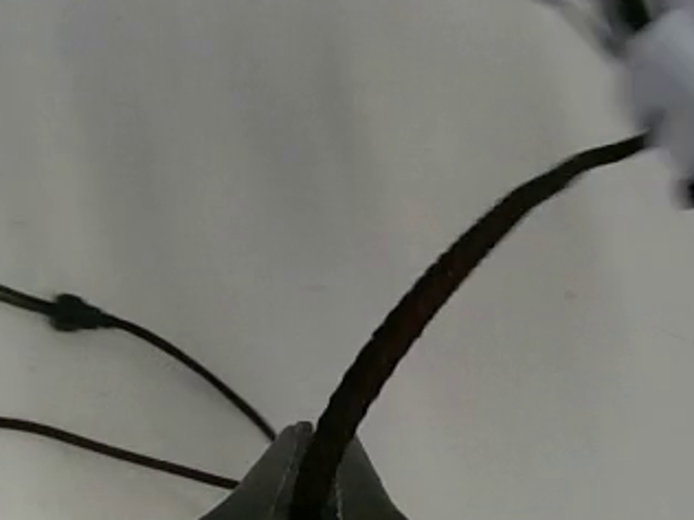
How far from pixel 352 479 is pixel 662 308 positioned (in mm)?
515

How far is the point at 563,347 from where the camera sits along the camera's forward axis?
527 millimetres

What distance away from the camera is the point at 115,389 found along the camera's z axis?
0.386 m

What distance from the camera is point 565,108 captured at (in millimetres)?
598

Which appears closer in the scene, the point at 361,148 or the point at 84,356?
the point at 84,356

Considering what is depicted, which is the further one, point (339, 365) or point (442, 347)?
point (442, 347)

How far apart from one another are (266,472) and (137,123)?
34.8cm

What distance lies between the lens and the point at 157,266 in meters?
0.417

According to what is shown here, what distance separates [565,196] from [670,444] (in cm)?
17.5

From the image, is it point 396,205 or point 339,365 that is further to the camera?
point 396,205

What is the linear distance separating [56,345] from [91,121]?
113mm

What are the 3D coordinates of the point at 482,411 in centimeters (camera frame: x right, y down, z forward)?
(7.7, 8.6, 48.2)

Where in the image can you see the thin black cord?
(420, 284)

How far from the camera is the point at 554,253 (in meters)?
0.548

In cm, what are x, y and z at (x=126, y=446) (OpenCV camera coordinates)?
(-9.9, 8.4, 38.1)

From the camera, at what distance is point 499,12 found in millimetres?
596

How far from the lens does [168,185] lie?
434 mm

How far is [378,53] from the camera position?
530mm
